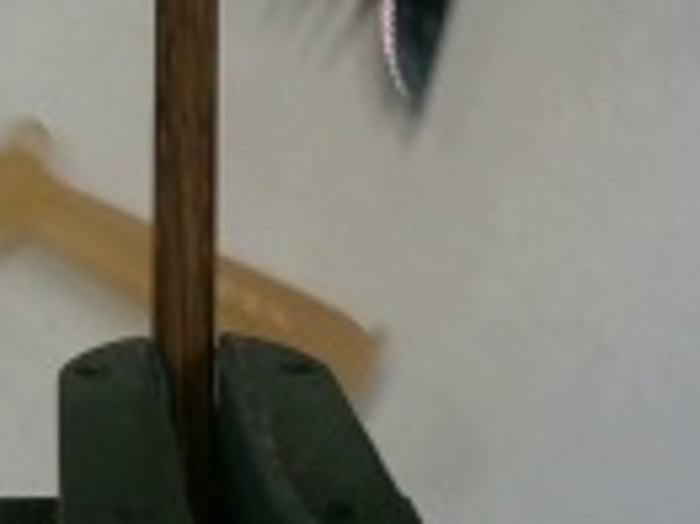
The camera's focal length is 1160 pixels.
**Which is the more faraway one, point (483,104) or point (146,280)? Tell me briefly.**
That would be point (483,104).

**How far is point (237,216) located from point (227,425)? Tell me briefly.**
Estimated: 13.2cm.

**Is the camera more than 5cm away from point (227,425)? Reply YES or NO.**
YES

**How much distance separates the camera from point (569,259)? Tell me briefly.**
Roughly 23.9cm from the viewpoint.

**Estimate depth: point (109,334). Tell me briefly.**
Maybe 21.0cm.

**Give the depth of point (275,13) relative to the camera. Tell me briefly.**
Maybe 24.3cm.

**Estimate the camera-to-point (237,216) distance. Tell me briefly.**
I'd estimate 22.4cm.

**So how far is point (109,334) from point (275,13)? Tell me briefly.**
About 7.7cm, straight-line.

